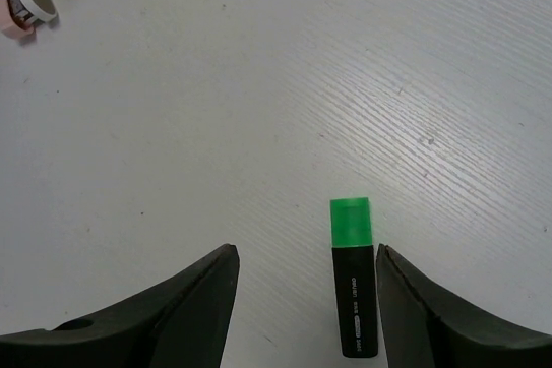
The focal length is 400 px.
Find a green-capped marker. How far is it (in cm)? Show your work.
Position in the image: (354, 255)
Opposite edges: (350, 198), (358, 357)
Size in the image = sqrt((358 - 350)^2 + (357 - 198)^2) = 159 px
True size ≈ 10.4 cm
Depth = focal length * true size / size in the image = 400 * 10.4 / 159 = 26.2 cm
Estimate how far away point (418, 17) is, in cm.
27.1
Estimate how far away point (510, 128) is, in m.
0.26
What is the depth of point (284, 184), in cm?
28.6
